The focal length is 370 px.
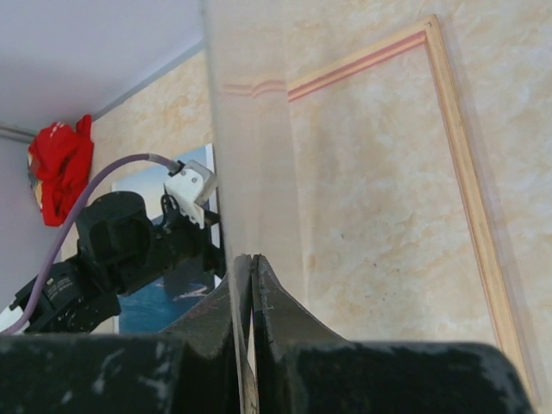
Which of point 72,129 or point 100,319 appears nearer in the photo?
point 100,319

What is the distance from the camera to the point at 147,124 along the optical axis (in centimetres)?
75.8

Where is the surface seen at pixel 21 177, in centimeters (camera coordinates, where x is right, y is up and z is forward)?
(-64.5, 7.6, 91.3)

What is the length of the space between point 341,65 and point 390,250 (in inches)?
10.38

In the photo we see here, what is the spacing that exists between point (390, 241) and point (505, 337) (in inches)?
6.01

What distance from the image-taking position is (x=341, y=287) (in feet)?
1.604

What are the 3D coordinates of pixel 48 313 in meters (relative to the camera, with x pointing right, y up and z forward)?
(-0.225, -0.106, 0.357)

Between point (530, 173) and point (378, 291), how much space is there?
0.681 feet

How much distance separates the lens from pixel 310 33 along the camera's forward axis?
56.5 cm

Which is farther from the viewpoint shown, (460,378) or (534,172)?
(534,172)

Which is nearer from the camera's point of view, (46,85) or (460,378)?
(460,378)

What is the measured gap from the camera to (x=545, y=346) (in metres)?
0.367

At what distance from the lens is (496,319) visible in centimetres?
39.1

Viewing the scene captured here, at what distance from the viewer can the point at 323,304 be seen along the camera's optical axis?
500mm

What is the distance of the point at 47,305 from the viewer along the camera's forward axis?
0.363 metres

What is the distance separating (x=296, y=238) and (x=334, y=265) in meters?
0.068

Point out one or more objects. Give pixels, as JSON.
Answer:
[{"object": "clear pane", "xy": [258, 129]}]

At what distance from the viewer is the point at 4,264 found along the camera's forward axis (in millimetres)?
834
